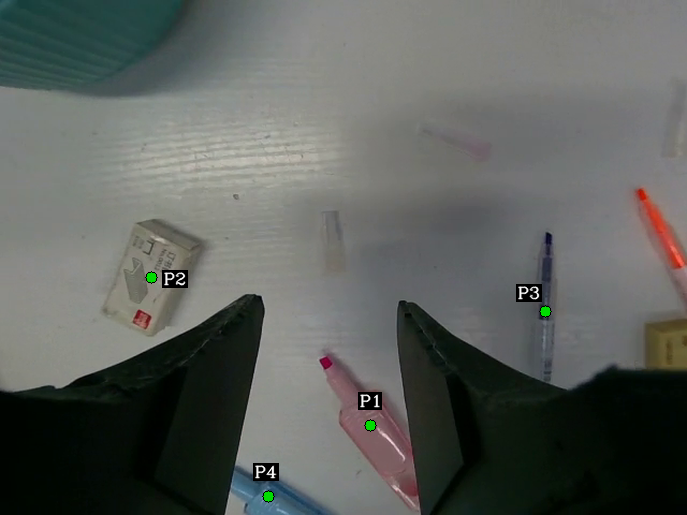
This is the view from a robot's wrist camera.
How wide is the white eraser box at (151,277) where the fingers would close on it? 0.033 meters
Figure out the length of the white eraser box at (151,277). 0.057 meters
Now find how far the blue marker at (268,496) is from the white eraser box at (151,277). 0.148 meters
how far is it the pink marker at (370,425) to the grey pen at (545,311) 0.113 meters
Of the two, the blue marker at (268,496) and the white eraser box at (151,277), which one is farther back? The blue marker
